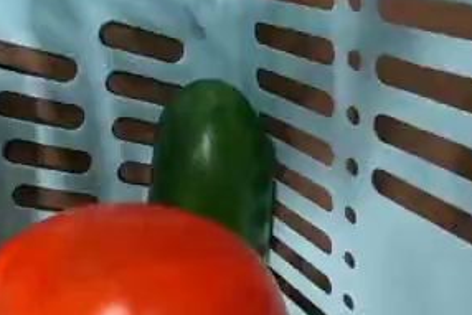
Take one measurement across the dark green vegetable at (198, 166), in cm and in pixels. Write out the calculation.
Actual span ≈ 4.4 cm
Endpoints: (152, 163), (273, 173)
Apparent span = √((273 - 152)² + (173 - 163)²) = 121 px
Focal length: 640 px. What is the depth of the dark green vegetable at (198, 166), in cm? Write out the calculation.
Distance = focal length · actual span / apparent span = 640 · 4.4 / 121 = 23.3 cm
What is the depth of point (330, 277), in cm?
22.2
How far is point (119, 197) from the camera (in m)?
0.25
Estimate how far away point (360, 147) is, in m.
0.19
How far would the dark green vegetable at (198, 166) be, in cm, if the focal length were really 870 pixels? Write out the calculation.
Distance = focal length · actual span / apparent span = 870 · 4.4 / 121 = 31.6 cm
